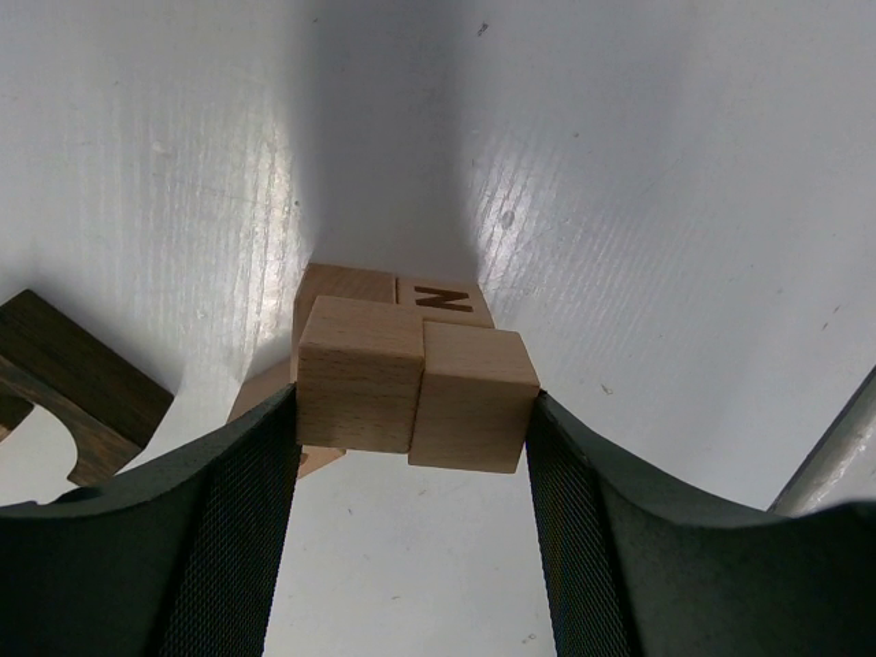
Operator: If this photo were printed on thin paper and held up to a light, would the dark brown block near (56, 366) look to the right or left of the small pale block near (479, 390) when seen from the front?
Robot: left
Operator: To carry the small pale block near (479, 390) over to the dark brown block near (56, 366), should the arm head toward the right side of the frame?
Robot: no
